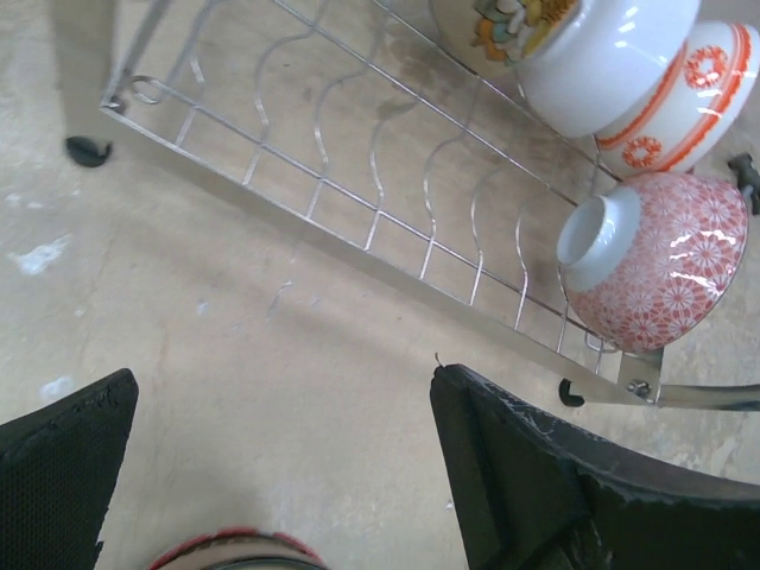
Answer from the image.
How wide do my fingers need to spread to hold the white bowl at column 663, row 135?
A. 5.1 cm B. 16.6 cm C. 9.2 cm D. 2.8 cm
A
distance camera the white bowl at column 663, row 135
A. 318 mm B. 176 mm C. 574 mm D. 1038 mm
A
